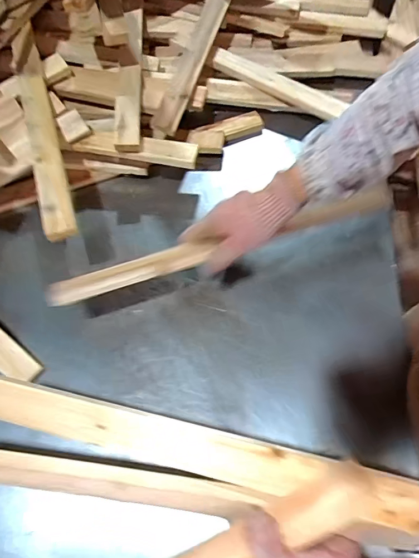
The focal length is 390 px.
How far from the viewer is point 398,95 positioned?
0.360m

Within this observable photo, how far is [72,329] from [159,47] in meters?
0.579

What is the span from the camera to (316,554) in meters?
0.329

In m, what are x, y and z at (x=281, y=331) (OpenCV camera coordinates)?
(0.100, 0.073, 0.546)

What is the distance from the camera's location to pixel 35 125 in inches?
23.77

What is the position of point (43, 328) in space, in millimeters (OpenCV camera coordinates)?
(-241, 72, 564)

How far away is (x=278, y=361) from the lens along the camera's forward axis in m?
0.527

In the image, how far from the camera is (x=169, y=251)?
0.530 metres

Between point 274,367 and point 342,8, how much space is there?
72.7cm

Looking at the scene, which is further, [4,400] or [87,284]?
[87,284]

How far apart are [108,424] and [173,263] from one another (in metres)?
0.215

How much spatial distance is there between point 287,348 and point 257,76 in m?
0.475

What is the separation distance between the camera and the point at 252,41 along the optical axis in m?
0.765

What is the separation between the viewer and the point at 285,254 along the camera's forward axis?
603mm

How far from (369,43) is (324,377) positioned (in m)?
0.640

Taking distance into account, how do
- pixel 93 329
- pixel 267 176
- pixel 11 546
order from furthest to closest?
pixel 267 176
pixel 93 329
pixel 11 546

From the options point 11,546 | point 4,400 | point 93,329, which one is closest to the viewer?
point 4,400

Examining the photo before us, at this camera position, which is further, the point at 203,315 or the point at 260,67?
the point at 260,67

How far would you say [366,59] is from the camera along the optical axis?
0.726 metres

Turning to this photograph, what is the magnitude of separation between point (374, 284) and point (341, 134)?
22.5 centimetres

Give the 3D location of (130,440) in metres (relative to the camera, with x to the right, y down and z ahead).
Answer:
(-0.077, 0.156, 0.376)

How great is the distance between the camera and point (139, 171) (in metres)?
0.659

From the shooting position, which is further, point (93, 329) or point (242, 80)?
point (242, 80)
